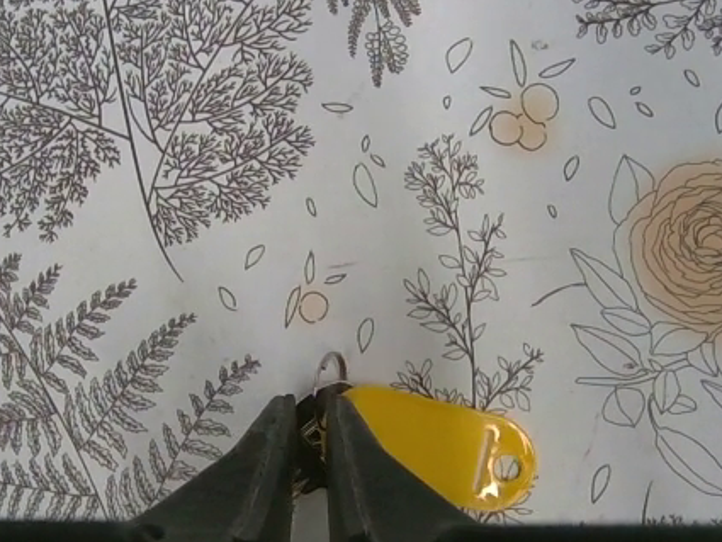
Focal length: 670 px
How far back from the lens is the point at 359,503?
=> 8.4 centimetres
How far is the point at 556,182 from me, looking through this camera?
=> 16.1 centimetres
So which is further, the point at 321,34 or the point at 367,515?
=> the point at 321,34
